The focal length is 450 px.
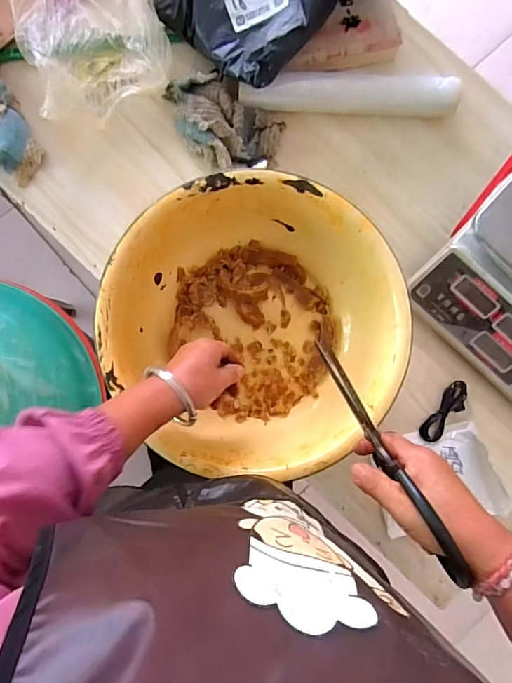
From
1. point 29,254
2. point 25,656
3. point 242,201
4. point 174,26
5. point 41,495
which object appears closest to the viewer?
point 25,656

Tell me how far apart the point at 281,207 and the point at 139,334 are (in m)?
0.24

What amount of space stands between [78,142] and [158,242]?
22.5cm

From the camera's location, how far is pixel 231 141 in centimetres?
60.9

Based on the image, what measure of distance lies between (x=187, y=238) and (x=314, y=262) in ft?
0.57

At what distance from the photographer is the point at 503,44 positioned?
1.42 m

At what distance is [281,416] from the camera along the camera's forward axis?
0.60m

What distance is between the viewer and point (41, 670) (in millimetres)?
181

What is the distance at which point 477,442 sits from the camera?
1.948 ft

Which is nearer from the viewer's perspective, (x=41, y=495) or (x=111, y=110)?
(x=41, y=495)

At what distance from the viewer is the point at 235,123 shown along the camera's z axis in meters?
0.62

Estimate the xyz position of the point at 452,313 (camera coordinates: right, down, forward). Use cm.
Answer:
(25.7, -3.6, 59.0)

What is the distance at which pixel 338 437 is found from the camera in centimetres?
50.7

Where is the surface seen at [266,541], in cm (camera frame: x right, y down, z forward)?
(0.7, 12.5, 28.3)

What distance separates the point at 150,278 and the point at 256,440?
0.25 meters

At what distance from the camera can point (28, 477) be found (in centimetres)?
31.5

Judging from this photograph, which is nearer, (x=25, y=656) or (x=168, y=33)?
(x=25, y=656)

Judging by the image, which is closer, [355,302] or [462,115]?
[355,302]

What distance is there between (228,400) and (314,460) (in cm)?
15.8

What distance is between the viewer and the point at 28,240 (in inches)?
52.43

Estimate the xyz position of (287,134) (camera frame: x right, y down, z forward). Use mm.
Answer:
(45, -292, 639)

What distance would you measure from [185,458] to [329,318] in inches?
10.39

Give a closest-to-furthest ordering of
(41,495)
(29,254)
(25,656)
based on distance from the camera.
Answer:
(25,656) < (41,495) < (29,254)
